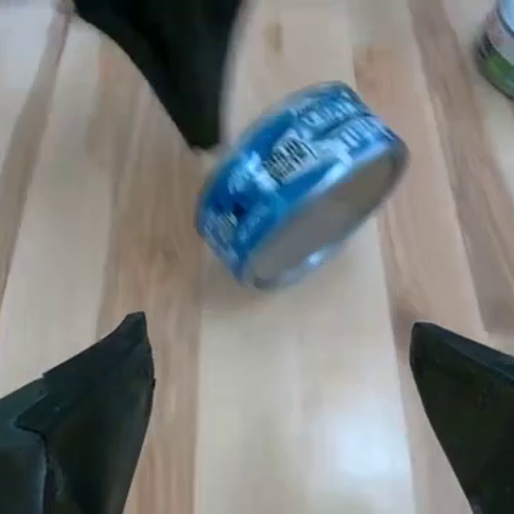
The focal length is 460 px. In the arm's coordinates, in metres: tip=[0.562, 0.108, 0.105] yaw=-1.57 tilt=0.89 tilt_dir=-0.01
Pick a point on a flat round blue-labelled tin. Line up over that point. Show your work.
Flat round blue-labelled tin: at (299, 182)
Spot straight below the gripper: (265, 421)
Gap right in the image ~ 0.007 m
Gap up in the image ~ 0.059 m
Image right, in the arm's axes = (cos(yaw), sin(yaw)) = (cos(-1.57), sin(-1.57)) = (0.001, -1.000)
Image up, in the arm's axes = (-sin(yaw), cos(yaw)) = (1.000, 0.001)
Move = gap right * image right + gap up * image up = 0.007 * (0.001, -1.000) + 0.059 * (1.000, 0.001) = (0.059, -0.007) m
Goal = tip + move = (0.562, 0.108) + (0.059, -0.007) = (0.621, 0.101) m
Distance to move = sqrt(0.059**2 + (-0.007)**2) = 0.059 m
Lined up already (within 0.02 m)? 0.059 >= 0.02, so no
